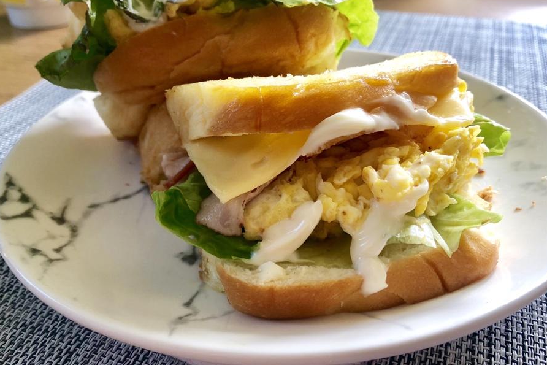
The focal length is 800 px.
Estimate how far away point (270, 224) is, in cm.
27.7
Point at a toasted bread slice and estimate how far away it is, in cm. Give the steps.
Pixel: (348, 282)
Endpoints: (205, 282), (493, 266)
Span in pixels = √((493 − 205)² + (282 − 266)²) = 288 px
Physical span ≈ 9.7 cm
Distance = focal length × physical span / span in pixels = 800 × 9.7 / 288 = 26.9 cm
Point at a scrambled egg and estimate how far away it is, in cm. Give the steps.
Pixel: (371, 177)
Endpoints: (246, 211), (484, 147)
Span in pixels = √((484 − 246)² + (211 − 147)²) = 246 px
Physical span ≈ 8.6 cm
Distance = focal length × physical span / span in pixels = 800 × 8.6 / 246 = 28.0 cm
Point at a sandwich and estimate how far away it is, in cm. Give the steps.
Pixel: (332, 186)
Endpoints: (152, 194), (485, 194)
Span in pixels = 485 − 152 = 333 px
Physical span ≈ 11.7 cm
Distance = focal length × physical span / span in pixels = 800 × 11.7 / 333 = 28.1 cm
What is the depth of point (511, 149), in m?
0.345
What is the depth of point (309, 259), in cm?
27.5
